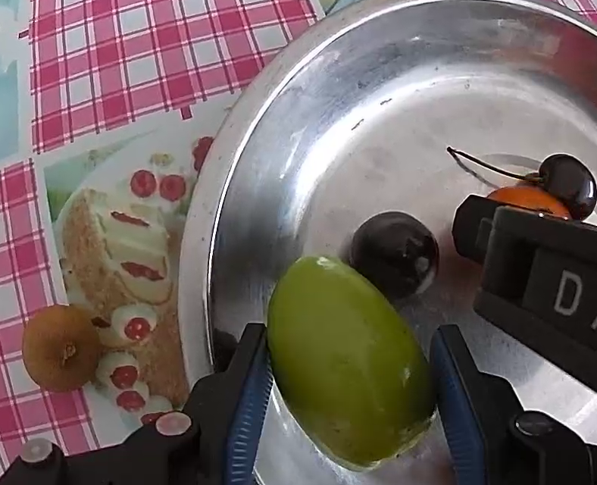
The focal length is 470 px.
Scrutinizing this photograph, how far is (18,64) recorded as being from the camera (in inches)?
6.33

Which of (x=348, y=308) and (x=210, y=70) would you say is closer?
(x=348, y=308)

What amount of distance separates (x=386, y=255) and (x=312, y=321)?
0.042 m

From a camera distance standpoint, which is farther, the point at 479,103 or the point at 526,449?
the point at 479,103

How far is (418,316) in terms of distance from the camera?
0.502 feet

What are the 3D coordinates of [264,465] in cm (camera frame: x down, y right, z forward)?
(5.9, -1.0, 11.3)

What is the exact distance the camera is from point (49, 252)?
147mm

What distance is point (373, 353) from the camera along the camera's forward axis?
0.099m

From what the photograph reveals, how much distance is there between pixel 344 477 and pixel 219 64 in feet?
0.505

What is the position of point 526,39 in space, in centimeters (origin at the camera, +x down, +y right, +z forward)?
(-8.4, 9.3, 16.2)

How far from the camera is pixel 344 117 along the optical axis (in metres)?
0.158

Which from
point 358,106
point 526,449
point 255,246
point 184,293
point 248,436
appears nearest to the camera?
point 526,449

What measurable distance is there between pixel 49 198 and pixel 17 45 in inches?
3.02

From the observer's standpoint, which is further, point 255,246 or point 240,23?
point 240,23

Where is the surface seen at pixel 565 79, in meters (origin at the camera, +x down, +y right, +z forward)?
(-0.071, 0.116, 0.170)

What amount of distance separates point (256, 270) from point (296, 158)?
39 mm

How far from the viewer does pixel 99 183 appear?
154 millimetres

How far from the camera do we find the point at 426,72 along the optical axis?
166 millimetres

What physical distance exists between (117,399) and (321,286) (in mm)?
83

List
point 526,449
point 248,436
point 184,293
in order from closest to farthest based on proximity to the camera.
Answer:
point 526,449
point 248,436
point 184,293

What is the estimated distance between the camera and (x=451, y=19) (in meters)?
0.154

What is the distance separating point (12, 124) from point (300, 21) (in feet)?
0.410

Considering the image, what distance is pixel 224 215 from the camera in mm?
124
